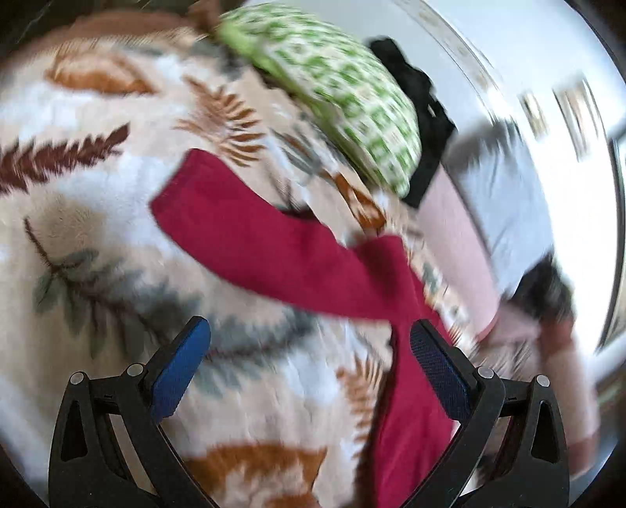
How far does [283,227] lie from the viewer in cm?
19.9

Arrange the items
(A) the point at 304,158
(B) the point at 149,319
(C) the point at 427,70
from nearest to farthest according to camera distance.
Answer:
(B) the point at 149,319 < (A) the point at 304,158 < (C) the point at 427,70

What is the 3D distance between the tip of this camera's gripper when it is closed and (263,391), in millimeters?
59

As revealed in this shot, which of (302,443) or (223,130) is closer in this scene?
(302,443)

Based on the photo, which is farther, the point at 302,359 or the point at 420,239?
the point at 420,239

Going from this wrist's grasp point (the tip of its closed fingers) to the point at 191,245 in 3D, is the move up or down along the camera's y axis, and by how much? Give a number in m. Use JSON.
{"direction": "up", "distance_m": 0.042}

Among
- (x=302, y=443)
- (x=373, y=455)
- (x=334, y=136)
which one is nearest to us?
(x=302, y=443)

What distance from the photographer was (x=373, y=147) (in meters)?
0.39

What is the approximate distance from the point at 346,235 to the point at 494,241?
73.1 centimetres

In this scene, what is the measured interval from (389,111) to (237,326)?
441 mm

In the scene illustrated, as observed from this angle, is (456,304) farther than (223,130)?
Yes

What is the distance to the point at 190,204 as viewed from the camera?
0.15 m

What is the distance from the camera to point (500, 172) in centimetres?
56.3

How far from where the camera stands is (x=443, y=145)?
515 millimetres

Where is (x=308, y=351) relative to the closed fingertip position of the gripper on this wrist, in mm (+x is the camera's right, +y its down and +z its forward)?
(-1, 36, 40)

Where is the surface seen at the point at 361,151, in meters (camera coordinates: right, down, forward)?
(0.091, -0.184, 0.389)

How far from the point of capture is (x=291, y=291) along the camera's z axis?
0.18m

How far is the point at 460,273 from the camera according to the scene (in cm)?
67.0

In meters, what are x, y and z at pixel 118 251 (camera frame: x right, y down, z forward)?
(-0.109, -0.003, 0.106)

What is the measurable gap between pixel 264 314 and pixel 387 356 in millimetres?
153

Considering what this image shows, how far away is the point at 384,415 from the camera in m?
0.20

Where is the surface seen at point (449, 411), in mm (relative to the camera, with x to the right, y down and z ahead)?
(52, 58, 65)

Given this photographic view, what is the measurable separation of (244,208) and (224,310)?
79mm

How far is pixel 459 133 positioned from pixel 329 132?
22.76 inches

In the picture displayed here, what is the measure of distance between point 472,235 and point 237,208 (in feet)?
2.49

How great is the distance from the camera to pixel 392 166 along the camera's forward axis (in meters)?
0.42

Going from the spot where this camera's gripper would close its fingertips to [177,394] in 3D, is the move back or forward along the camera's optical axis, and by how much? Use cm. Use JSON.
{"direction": "back", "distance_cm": 5.9}
